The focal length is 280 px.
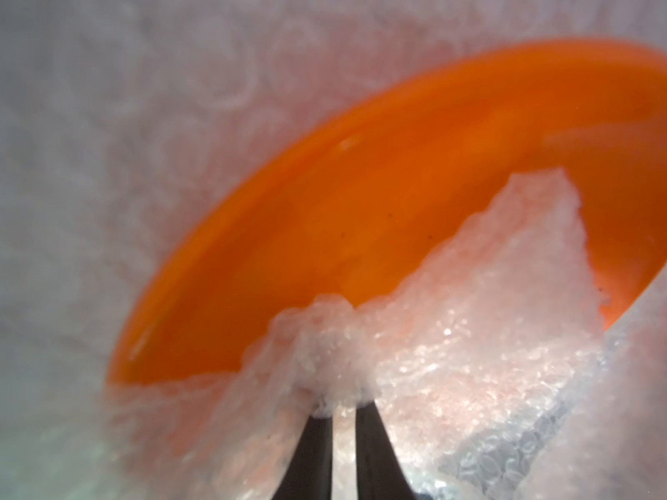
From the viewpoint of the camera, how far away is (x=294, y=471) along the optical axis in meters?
0.063

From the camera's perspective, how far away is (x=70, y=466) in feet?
0.289

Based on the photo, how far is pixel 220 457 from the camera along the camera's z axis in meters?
0.091

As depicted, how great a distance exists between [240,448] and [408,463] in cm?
8.4

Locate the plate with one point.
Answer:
[408,207]

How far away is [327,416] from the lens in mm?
82

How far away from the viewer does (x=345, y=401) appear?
0.297 ft

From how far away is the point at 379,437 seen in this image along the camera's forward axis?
0.235 ft

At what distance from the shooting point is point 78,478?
0.299 feet

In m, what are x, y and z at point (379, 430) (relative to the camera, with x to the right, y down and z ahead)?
(0.012, 0.045, 0.074)

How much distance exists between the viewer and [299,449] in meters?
0.069

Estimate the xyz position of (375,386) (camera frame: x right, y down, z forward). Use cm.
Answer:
(1.5, 4.4, 9.6)
